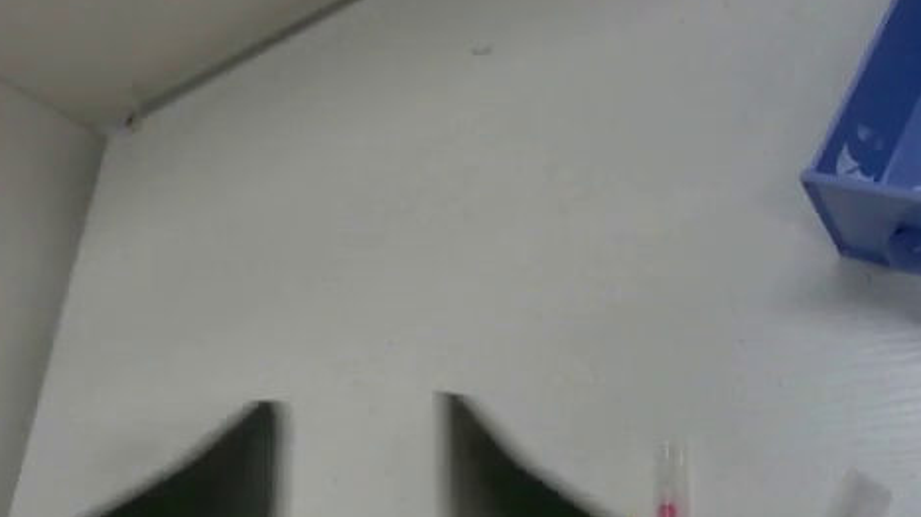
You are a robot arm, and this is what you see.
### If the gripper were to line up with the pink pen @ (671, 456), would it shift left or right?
right

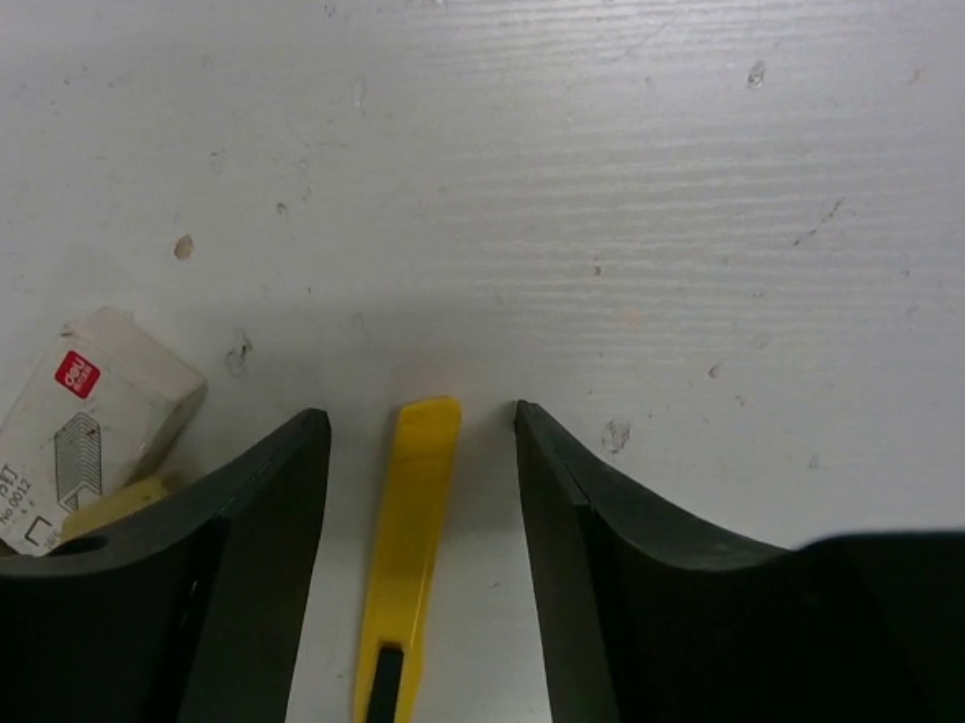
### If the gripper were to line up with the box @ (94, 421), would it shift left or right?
left

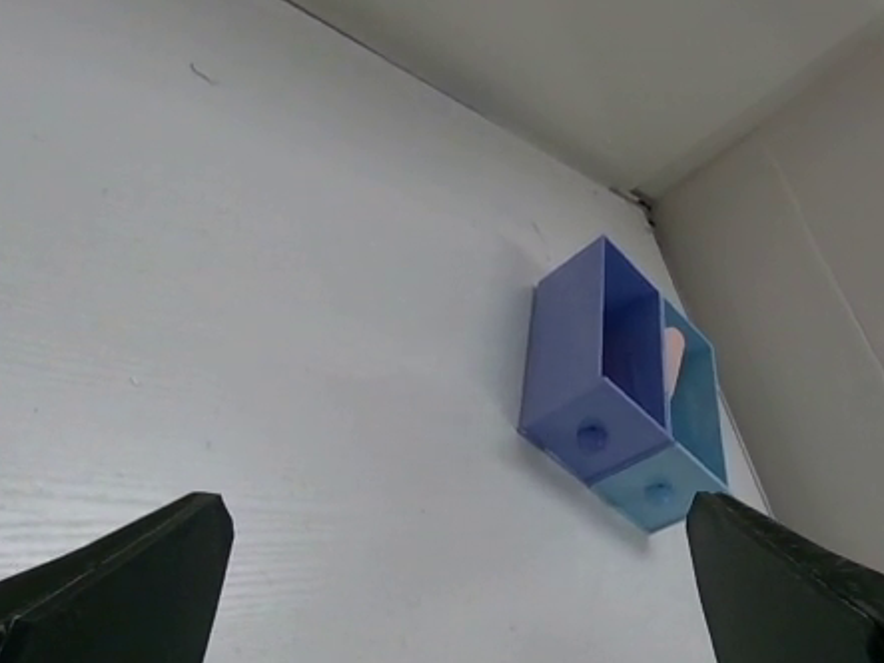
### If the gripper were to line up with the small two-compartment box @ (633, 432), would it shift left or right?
right

